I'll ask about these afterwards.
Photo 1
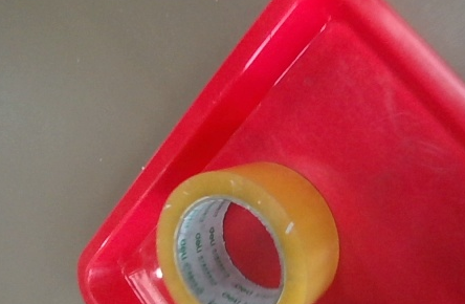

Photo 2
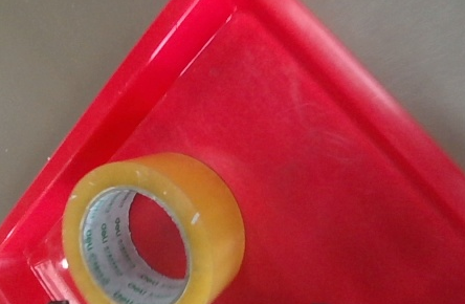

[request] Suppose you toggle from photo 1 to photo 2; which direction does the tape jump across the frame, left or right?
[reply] Left
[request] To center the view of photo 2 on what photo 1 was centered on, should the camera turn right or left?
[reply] Left
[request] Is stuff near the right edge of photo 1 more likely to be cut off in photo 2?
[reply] No
